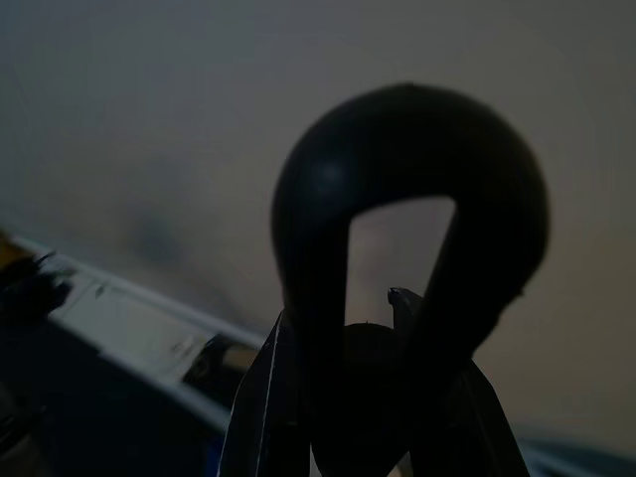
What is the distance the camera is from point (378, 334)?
82 millimetres

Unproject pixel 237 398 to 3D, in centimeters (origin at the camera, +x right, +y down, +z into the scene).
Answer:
(-1.4, 2.9, 7.1)

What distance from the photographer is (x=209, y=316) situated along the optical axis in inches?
34.61

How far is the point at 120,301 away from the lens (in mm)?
1044

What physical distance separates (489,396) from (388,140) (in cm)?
5.1

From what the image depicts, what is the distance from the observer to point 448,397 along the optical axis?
0.071 m

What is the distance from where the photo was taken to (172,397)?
84.0 cm

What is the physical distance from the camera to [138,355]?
926mm

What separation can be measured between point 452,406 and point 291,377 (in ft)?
0.095

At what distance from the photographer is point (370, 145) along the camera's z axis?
51mm

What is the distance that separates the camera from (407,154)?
0.050 metres

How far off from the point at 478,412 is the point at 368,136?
0.051m

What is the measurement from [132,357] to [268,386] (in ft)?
3.234

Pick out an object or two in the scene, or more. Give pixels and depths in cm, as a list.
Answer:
- black loop grip [412,149]: 5.0 cm

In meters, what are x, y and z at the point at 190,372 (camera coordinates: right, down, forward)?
(-0.272, 0.297, 0.865)
